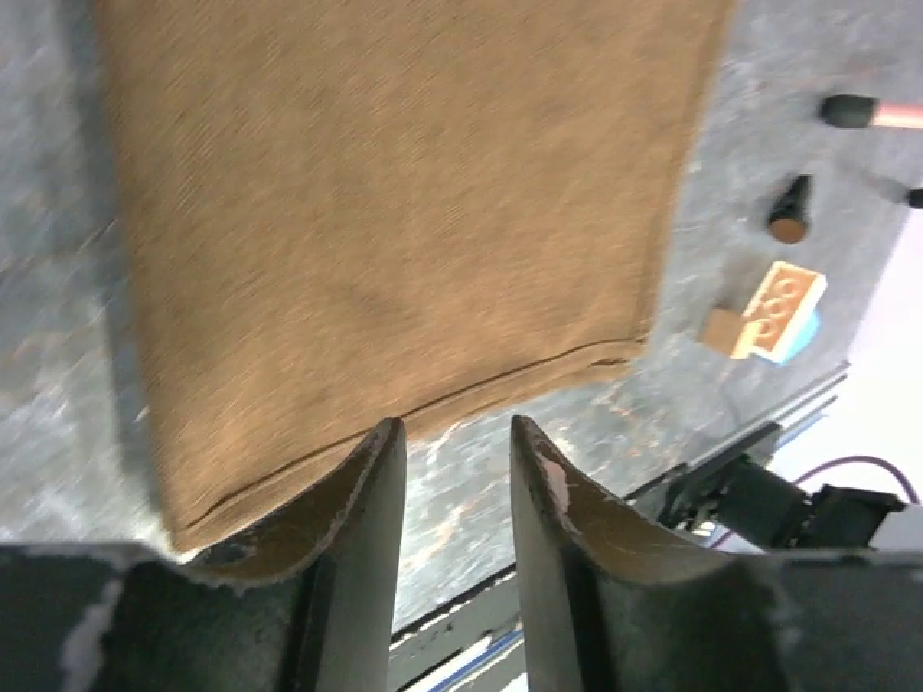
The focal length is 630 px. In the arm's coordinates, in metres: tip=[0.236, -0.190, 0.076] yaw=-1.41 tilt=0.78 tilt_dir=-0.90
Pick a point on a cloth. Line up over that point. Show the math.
Cloth: at (400, 159)
Going straight down, the gripper lands at: (309, 323)
Gap right in the picture ≈ 0.034 m
Gap up in the picture ≈ 0.046 m
Picture right, in the arm's axes = (cos(yaw), sin(yaw)) = (cos(-1.41), sin(-1.41)) = (0.160, -0.987)
Picture up, in the arm's axes = (-sin(yaw), cos(yaw)) = (0.987, 0.160)
Move = gap right * picture right + gap up * picture up = 0.034 * (0.160, -0.987) + 0.046 * (0.987, 0.160) = (0.051, -0.026) m
Goal = tip + move = (0.236, -0.190) + (0.051, -0.026) = (0.287, -0.216) m
Length of the move = sqrt(0.051^2 + (-0.026)^2) = 0.057 m
Lined up already (within 0.02 m)? 0.057 >= 0.02, so no
